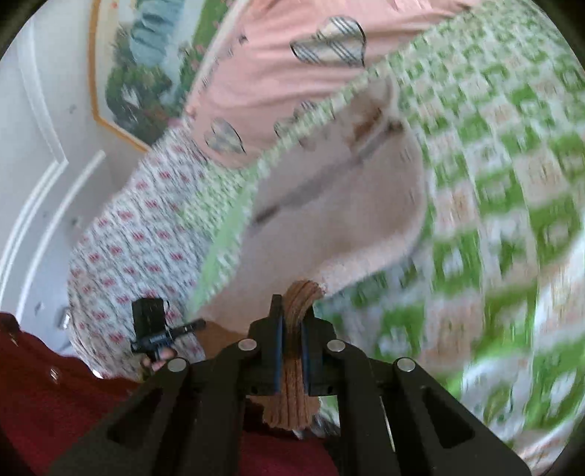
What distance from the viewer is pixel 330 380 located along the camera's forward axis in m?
0.07

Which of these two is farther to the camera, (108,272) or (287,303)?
(108,272)

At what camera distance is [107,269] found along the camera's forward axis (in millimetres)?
628

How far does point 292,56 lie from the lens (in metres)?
0.47

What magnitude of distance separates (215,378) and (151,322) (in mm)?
451

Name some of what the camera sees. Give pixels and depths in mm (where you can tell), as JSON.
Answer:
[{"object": "hem", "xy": [295, 368], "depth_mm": 96}, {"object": "red-flowered white sheet", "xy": [135, 234], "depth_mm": 751}, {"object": "sweater", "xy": [347, 204]}]

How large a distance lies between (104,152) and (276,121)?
6.491ft

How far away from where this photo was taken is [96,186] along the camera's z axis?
4.725 ft

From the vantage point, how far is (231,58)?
1.803 ft

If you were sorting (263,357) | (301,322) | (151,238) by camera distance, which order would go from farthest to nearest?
1. (151,238)
2. (301,322)
3. (263,357)

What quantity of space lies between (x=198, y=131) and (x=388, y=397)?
1.07m

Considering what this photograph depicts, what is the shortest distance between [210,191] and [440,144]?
0.96 meters

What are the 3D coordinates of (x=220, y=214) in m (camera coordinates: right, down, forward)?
(-0.312, -0.102, 0.961)

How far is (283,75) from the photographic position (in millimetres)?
532

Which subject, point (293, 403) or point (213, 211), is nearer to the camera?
point (293, 403)

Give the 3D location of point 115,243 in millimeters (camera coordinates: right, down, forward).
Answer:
(-674, 16, 680)

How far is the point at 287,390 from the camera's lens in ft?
0.30

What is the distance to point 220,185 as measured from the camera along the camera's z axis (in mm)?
987
